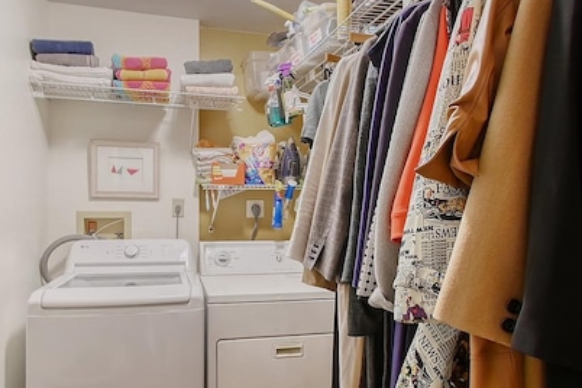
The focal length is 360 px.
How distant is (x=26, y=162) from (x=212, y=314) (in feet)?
3.68

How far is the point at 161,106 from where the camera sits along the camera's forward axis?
6.78 ft

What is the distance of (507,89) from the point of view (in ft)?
1.69

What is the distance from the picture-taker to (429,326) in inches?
23.3

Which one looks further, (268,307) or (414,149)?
(268,307)

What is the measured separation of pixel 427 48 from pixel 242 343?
4.34 ft

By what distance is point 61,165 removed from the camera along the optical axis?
75.2 inches

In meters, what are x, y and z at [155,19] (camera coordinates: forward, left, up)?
(2.09, 0.84, 1.06)

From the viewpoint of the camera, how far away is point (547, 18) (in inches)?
20.7

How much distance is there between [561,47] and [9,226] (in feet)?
5.79

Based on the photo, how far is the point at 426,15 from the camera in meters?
0.76

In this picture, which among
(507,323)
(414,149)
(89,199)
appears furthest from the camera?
(89,199)

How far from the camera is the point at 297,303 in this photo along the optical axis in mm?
1629

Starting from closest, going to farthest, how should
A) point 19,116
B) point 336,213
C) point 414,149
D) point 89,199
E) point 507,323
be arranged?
point 507,323 < point 414,149 < point 336,213 < point 19,116 < point 89,199

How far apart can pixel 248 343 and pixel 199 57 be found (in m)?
1.72

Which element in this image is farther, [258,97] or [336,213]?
[258,97]

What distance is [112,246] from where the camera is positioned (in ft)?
5.93

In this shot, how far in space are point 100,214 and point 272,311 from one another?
1185mm

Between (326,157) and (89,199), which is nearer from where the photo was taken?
(326,157)

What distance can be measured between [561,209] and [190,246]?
181cm

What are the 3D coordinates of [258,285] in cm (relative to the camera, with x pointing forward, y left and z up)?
(176, 18, -46)

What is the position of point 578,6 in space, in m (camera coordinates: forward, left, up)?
(0.49, -0.35, 0.23)

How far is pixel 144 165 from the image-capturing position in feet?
6.75
